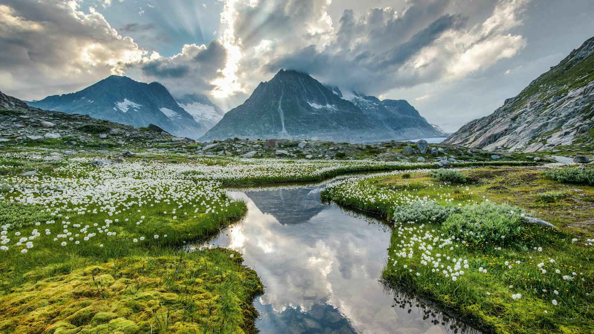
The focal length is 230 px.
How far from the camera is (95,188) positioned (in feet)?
51.3

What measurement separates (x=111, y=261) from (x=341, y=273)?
7.71m

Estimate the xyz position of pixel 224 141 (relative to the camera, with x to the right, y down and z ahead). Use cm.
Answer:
(-2261, -788, 7138)

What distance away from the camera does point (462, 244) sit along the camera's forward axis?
8.91 metres

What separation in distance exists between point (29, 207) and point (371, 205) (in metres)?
18.8

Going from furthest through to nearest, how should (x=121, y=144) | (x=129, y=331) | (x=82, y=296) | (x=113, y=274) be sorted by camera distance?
(x=121, y=144)
(x=113, y=274)
(x=82, y=296)
(x=129, y=331)

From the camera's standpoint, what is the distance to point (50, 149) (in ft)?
133

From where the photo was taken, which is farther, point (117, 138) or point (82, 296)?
point (117, 138)

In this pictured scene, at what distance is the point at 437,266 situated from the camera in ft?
25.0

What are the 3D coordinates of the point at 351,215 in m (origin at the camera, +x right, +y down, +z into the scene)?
(3.70, 3.30, 15.55)

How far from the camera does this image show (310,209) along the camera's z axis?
1681 cm

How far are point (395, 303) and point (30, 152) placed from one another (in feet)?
168

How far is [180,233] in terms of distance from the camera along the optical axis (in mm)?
10633

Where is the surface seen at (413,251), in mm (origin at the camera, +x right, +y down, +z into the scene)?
(4531, 3313, 8992)

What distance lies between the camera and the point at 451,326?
600 centimetres

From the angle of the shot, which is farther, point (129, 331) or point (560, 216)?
point (560, 216)

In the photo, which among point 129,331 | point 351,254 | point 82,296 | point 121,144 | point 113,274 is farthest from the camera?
point 121,144

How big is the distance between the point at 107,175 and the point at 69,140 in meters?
45.5

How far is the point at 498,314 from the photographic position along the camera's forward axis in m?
5.83

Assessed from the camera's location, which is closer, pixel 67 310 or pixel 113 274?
pixel 67 310

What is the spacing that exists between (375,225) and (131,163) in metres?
33.0

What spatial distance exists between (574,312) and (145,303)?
9834mm

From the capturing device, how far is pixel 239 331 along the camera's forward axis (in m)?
5.14
